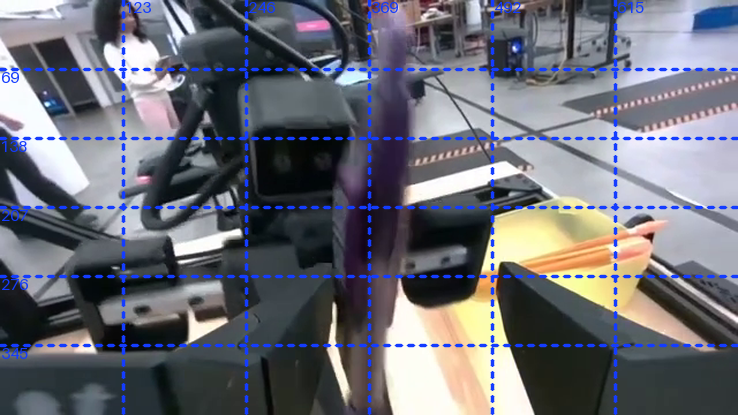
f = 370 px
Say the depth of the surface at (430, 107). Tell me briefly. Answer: Estimated at 4.19 metres.
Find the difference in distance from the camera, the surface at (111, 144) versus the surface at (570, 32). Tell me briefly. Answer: 0.74 metres, approximately.
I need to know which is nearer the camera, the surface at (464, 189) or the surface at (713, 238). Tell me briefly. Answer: The surface at (464, 189).
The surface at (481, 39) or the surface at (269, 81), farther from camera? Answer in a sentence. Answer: It would be the surface at (481, 39).
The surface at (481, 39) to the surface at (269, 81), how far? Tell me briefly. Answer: roughly 5.84 metres
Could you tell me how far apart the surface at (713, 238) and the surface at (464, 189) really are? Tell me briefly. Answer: Around 1.67 metres, point to point.
